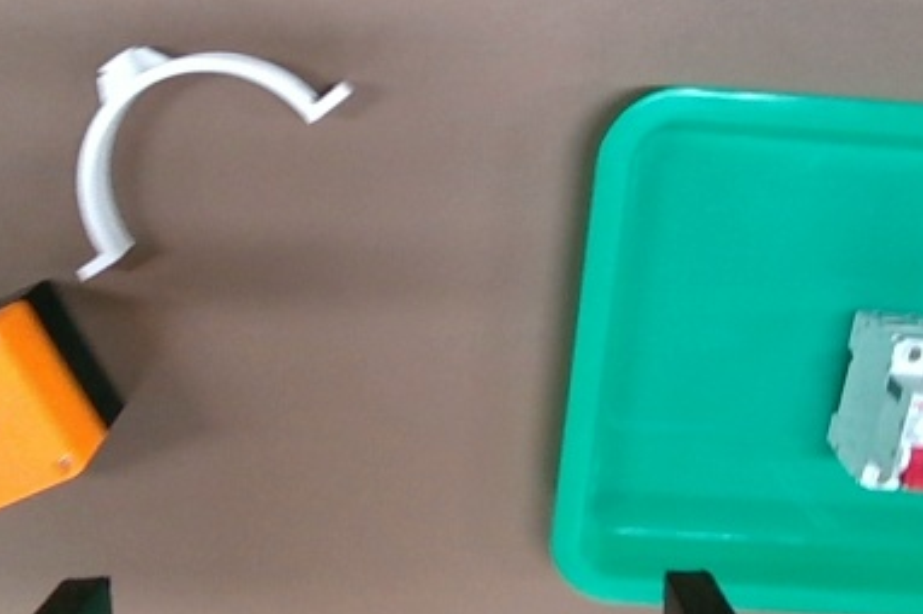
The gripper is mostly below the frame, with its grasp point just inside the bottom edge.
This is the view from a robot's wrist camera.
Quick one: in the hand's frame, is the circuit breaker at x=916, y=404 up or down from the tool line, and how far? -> 3.6 cm down
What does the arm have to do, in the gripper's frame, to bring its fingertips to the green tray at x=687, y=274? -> 12.9 cm to the right, 1.4 cm up and 29.2 cm forward
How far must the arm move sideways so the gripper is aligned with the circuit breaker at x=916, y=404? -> 21.7 cm to the right
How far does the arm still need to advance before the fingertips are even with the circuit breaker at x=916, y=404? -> 23.8 cm
